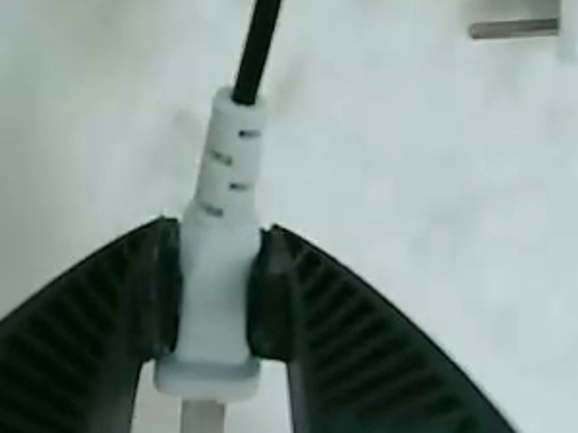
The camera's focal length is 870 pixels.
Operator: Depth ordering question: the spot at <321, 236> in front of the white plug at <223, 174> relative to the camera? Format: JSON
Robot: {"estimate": false}
